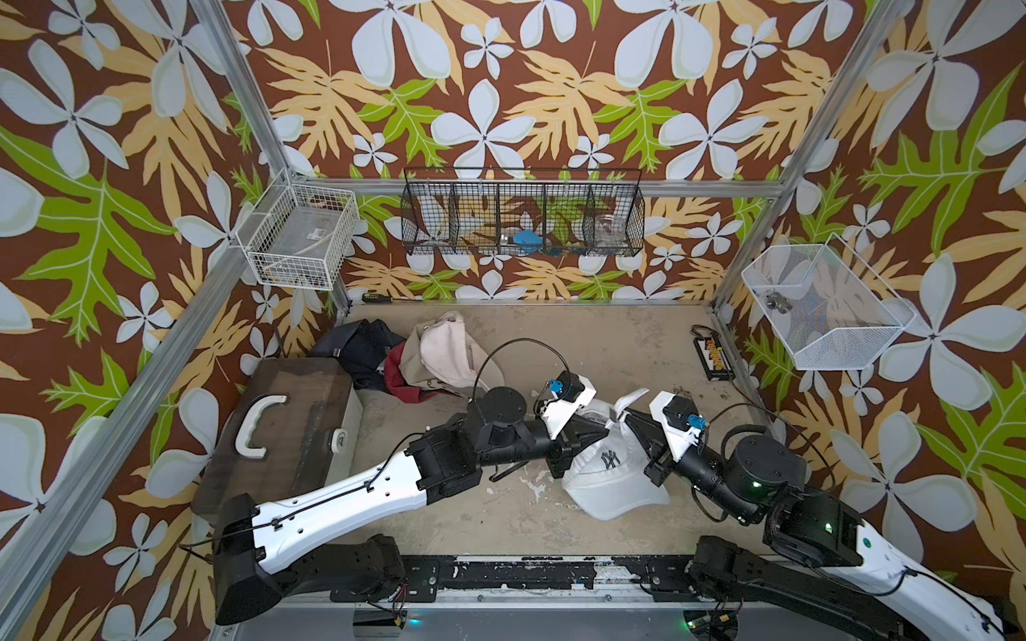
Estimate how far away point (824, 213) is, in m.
0.848
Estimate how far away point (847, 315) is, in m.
0.777
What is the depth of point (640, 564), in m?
0.781
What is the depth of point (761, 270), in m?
1.069
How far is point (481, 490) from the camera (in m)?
0.870
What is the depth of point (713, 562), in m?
0.662
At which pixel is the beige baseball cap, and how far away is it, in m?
(413, 369), 0.932 m
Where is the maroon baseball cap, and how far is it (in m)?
(398, 385), 0.937 m
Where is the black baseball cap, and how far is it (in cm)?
(359, 345), 101.2 cm
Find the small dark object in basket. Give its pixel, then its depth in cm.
(775, 300), 86.3 cm
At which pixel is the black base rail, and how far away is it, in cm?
(640, 578), 75.2 cm
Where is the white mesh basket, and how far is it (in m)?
(830, 310), 0.829 m
